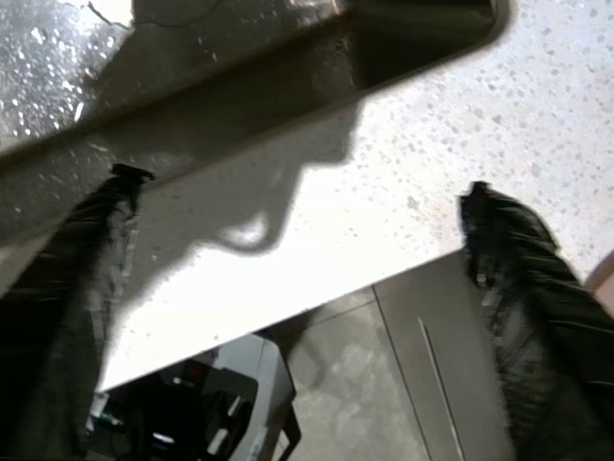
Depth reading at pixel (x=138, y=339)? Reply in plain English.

Its depth is about 0.283 meters.

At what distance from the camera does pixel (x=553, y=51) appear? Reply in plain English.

0.284 meters.

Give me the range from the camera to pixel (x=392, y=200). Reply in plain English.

The camera is 0.292 meters from pixel (x=392, y=200).

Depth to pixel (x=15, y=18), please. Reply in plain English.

Estimated at 0.398 meters.

